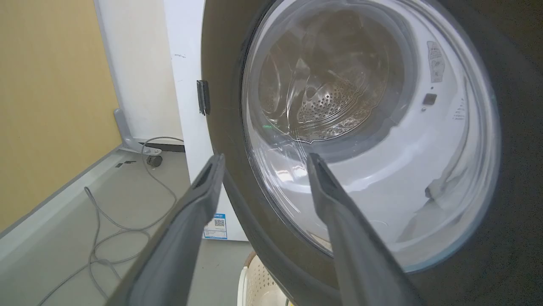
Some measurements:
**Question:** Is the spot at pixel (104, 164) at a shallower depth than the spot at pixel (63, 239)? Answer yes or no.
**Answer:** no

**Question:** Is the spot at pixel (129, 219) at a shallower depth than the spot at pixel (152, 113)? Answer yes or no.
**Answer:** yes

**Question:** Is the spot at pixel (136, 107) at a shallower depth than the spot at pixel (129, 42)? Answer yes or no.
**Answer:** no

